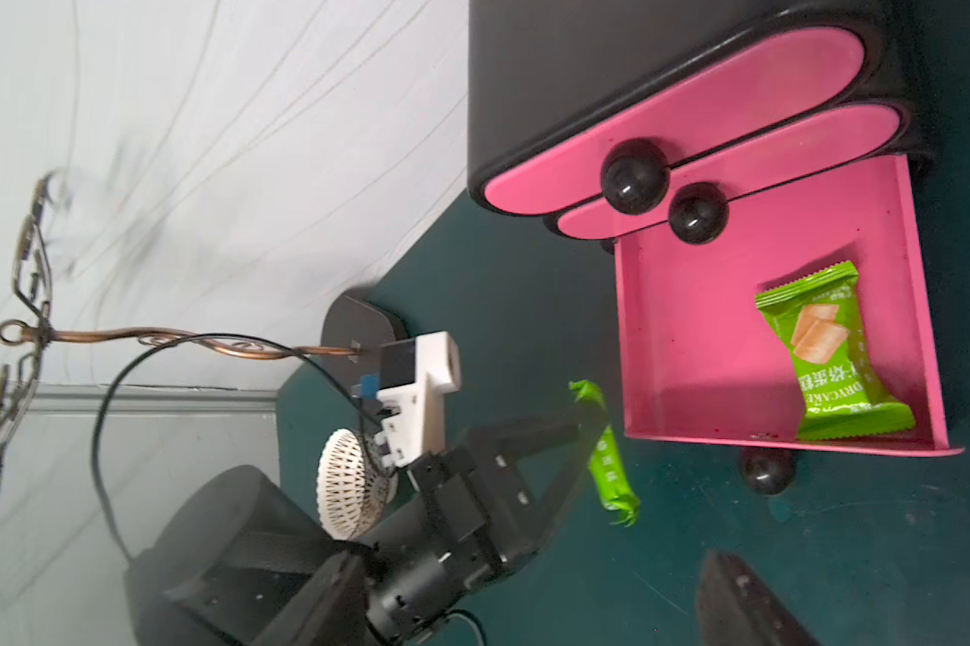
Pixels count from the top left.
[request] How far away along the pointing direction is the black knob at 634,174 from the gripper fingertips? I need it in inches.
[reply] 6
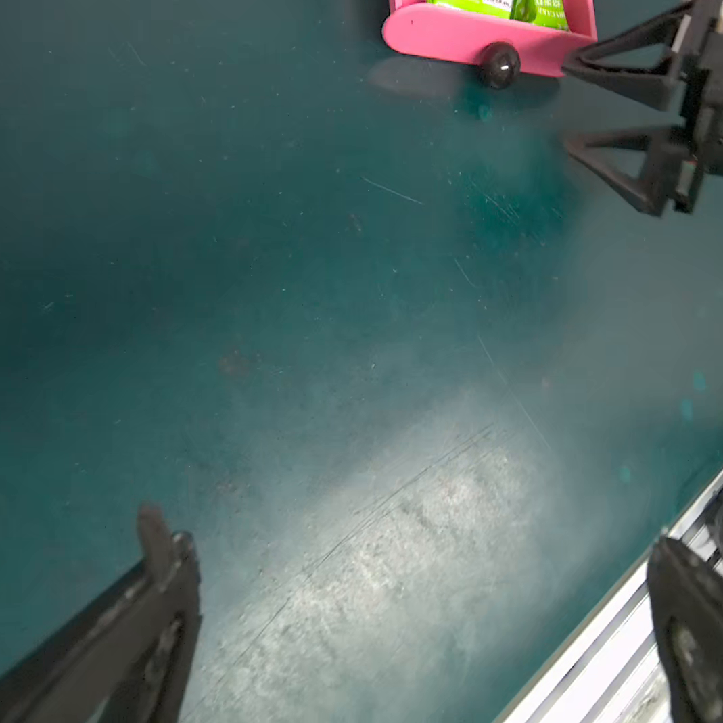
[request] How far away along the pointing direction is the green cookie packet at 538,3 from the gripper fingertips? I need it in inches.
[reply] 13
